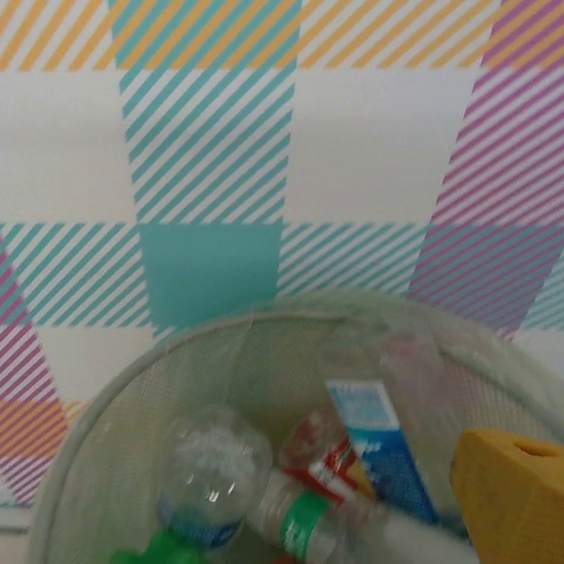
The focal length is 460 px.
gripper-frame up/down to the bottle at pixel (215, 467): 14.0 centimeters down
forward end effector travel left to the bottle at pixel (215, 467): 12.4 centimeters
